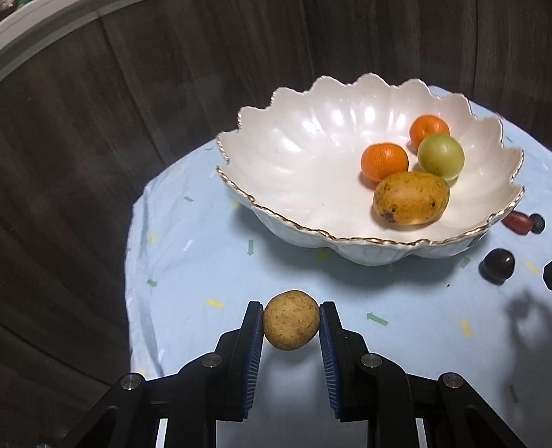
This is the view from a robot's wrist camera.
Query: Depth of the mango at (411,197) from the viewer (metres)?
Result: 0.186 metres.
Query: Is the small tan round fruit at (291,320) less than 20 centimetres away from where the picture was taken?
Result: Yes.
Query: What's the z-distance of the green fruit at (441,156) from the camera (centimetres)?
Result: 20.6 centimetres.
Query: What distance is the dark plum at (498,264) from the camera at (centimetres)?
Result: 14.9 centimetres.
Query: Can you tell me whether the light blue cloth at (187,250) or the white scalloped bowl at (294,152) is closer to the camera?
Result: The light blue cloth.
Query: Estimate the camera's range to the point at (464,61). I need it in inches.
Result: 13.8 inches.
